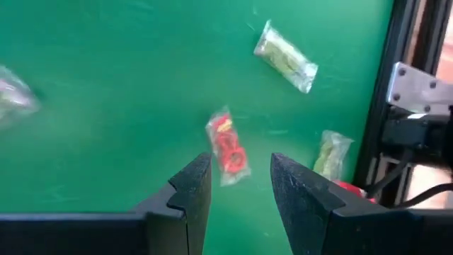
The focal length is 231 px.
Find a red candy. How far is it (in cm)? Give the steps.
Position in the image: (226, 147)
Edge pixels: (217, 112), (237, 182)
Span in the image = sqrt((237 - 217)^2 + (182 - 112)^2) = 73 px
Physical span ≈ 7.5 cm
Distance from the camera = focal length * physical span / span in the image = 231 * 7.5 / 73 = 23.7 cm
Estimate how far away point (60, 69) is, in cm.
18.9
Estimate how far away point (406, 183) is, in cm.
27.7
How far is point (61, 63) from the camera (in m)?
0.19
